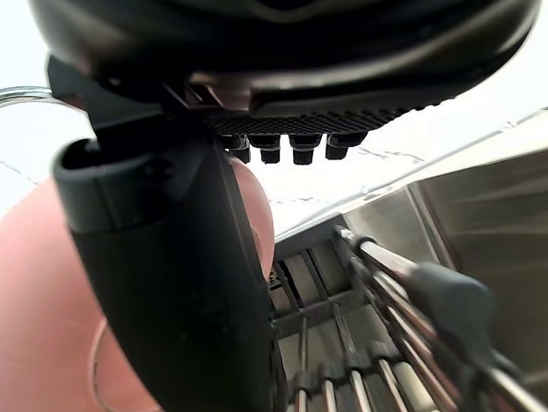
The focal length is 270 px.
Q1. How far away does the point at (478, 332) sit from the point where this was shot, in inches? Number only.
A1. 2.5

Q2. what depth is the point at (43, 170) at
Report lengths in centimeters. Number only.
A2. 43.3

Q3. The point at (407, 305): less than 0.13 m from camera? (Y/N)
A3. Y

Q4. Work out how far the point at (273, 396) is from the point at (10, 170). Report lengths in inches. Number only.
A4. 22.6

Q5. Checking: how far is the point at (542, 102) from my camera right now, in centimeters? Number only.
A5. 35.6

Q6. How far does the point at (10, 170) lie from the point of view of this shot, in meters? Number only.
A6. 0.438

